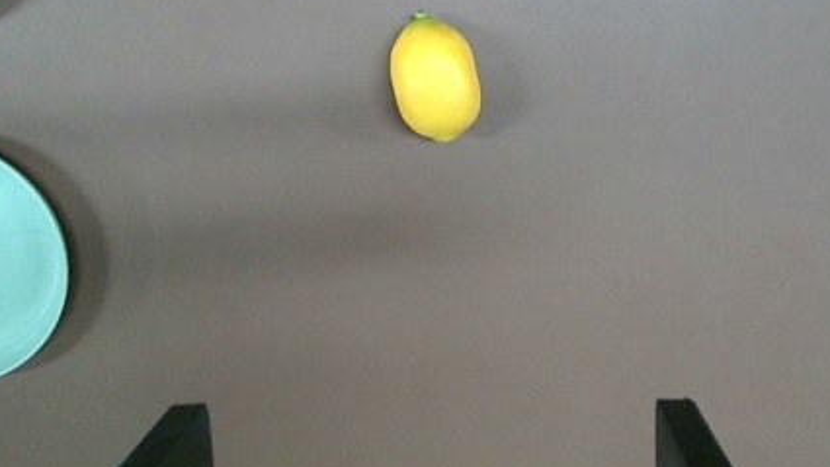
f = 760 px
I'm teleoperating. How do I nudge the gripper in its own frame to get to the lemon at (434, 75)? left 2.0 centimeters, up 6.0 centimeters, forward 35.2 centimeters
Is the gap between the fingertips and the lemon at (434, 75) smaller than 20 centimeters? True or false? false
